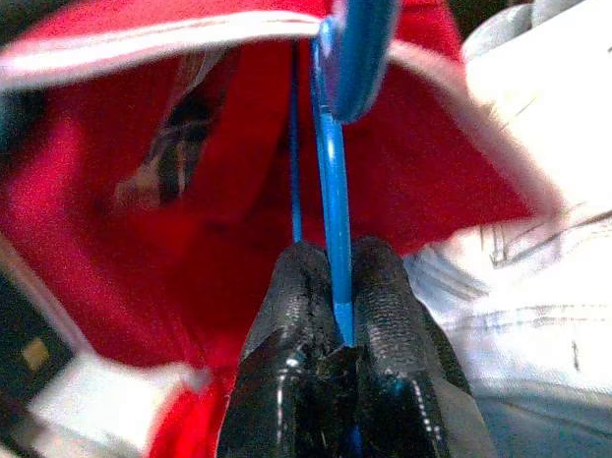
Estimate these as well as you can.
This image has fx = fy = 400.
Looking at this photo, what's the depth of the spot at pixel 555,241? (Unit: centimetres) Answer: Estimated at 20.8 cm.
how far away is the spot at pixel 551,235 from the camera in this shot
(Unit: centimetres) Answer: Estimated at 21.1 cm.
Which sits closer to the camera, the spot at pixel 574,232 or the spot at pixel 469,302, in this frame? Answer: Pretty sure it's the spot at pixel 574,232.
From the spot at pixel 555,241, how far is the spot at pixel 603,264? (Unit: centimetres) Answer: About 3.6 cm, straight-line.
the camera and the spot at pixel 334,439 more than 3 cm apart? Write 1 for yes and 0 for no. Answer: 1
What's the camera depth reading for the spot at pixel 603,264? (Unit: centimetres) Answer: The camera is 17.3 cm from the spot at pixel 603,264.
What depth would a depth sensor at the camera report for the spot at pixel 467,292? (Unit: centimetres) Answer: Depth: 24.3 cm.
